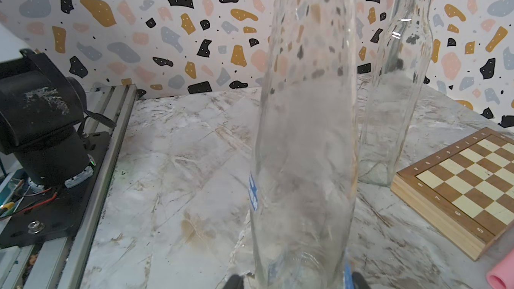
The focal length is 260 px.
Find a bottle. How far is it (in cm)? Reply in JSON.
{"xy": [406, 41], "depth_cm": 27.4}
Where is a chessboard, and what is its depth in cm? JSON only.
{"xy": [472, 187], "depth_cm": 33.1}
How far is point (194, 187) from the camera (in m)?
0.355
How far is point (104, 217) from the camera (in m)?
0.310
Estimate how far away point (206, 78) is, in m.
0.663
